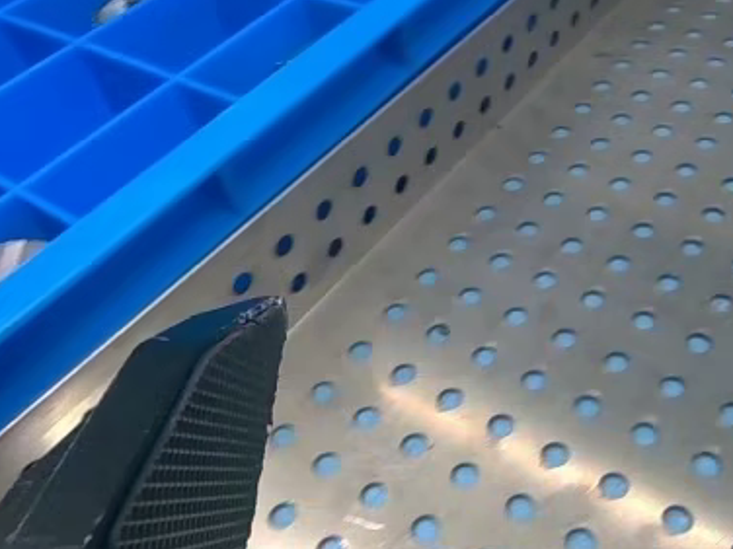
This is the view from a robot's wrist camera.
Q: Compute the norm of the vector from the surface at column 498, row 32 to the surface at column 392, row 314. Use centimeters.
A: 10.4 centimetres
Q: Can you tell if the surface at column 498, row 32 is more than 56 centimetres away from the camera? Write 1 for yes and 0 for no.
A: 0
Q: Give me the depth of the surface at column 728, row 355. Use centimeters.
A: 19.4 centimetres
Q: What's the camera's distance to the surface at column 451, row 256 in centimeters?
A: 23.7 centimetres
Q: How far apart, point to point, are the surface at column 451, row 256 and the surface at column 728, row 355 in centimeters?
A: 8.5 centimetres
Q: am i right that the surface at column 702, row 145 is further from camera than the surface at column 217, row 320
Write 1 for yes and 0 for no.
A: 1
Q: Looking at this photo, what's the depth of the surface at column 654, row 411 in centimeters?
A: 18.9 centimetres
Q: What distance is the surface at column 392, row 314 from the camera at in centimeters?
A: 22.7 centimetres
